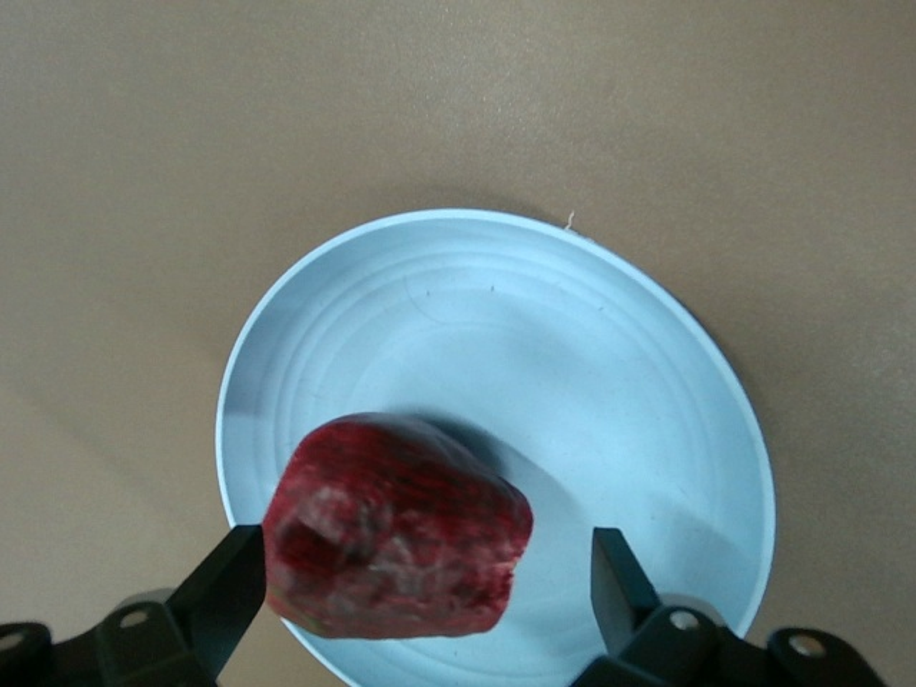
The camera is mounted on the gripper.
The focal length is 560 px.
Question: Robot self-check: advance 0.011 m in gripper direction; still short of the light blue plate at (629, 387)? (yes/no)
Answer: yes

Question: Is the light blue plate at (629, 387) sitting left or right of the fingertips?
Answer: right

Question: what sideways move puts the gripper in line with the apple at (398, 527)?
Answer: 0.006 m to the left

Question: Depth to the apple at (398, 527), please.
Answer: roughly 0.145 m

